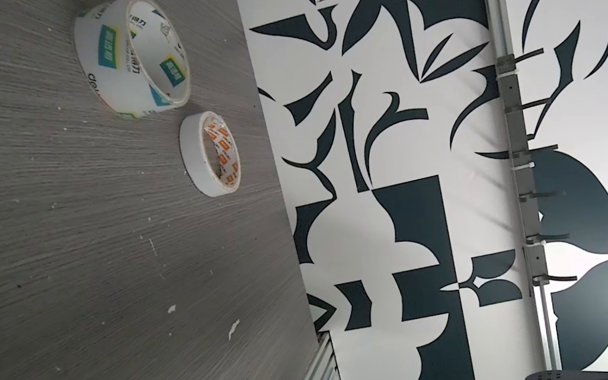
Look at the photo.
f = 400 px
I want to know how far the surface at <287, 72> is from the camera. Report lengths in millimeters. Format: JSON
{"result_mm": 808}
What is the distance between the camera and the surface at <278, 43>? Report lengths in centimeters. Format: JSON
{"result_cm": 81.0}
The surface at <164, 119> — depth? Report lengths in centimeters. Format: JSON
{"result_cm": 46.3}
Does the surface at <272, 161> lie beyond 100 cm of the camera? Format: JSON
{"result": false}
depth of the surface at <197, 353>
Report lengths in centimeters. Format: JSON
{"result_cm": 41.5}
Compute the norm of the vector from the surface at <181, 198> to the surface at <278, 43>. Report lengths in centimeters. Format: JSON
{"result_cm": 45.1}
